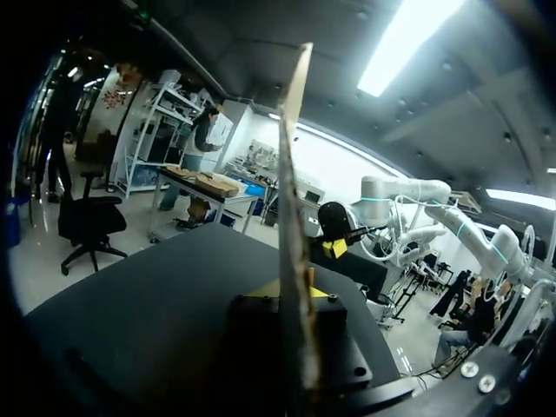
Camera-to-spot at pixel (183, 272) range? approximately 38 cm
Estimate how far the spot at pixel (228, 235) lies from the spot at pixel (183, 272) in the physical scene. approximately 33 cm
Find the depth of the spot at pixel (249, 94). approximately 403 cm
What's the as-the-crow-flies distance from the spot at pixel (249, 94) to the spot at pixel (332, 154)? approximately 279 cm
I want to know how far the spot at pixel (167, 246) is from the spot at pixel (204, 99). approximately 341 cm
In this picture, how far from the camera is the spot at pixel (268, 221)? approximately 376 cm
